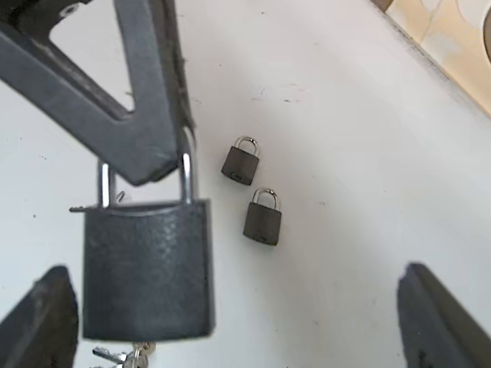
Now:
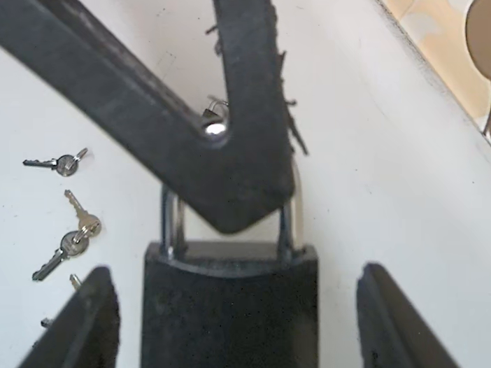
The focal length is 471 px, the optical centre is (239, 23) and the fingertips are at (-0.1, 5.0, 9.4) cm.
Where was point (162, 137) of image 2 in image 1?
[87, 119]
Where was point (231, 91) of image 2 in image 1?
[135, 84]
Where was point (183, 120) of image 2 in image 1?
[104, 107]
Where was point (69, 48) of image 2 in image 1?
[23, 62]
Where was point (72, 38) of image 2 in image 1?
[26, 56]
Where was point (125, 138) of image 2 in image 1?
[66, 123]
